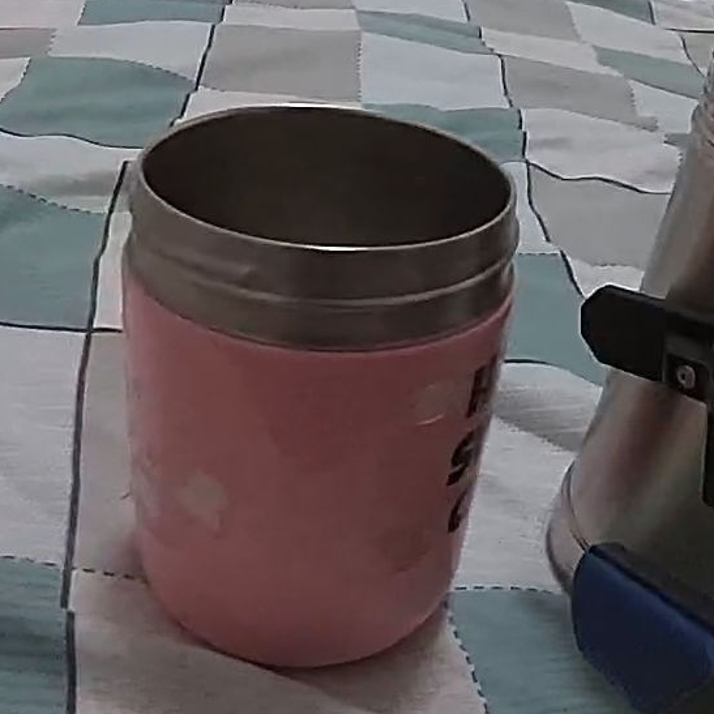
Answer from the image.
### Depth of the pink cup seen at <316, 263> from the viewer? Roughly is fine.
17 cm

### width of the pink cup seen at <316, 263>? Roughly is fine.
7 cm

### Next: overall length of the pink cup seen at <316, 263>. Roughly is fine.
13 cm

